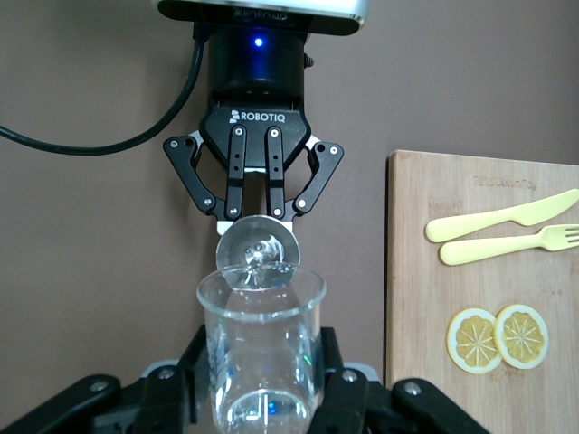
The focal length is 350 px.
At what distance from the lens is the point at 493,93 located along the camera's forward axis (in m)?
0.39

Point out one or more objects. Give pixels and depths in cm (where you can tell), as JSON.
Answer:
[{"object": "beaker", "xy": [262, 340]}, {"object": "jigger", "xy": [259, 251], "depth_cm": 21.0}]

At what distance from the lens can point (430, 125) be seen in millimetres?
374

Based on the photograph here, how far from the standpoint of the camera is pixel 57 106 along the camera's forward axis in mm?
341

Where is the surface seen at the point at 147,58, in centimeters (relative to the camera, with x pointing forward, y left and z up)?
(35.6, 14.8, 16.5)

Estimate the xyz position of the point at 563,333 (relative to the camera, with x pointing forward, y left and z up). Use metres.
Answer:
(0.337, -0.264, -0.112)

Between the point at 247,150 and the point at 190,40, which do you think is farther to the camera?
the point at 190,40

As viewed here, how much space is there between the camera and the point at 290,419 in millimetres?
124

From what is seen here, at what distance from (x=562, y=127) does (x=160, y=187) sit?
0.44 meters

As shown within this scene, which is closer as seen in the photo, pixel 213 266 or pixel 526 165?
pixel 213 266

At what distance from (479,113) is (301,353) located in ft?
1.20

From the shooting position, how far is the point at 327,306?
337 millimetres

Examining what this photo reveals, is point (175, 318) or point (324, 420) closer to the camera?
point (324, 420)

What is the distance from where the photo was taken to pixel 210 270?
1.090 ft

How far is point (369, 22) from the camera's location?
15.22 inches

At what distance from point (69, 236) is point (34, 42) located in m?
0.20

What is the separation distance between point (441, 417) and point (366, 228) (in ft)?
0.87

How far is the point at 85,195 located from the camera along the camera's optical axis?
1.085 ft
